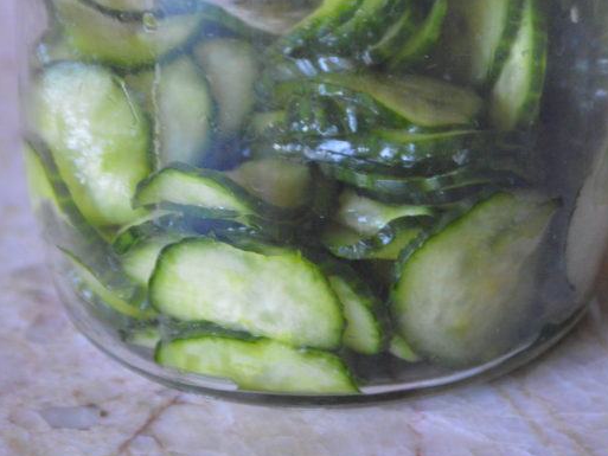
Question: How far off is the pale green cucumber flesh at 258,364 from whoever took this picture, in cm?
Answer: Roughly 35.6 cm

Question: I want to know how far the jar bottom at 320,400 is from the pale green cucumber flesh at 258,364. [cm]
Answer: Roughly 1.6 cm

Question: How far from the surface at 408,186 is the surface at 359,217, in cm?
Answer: Roughly 1.0 cm

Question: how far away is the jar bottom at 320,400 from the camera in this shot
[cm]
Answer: Roughly 36.5 cm

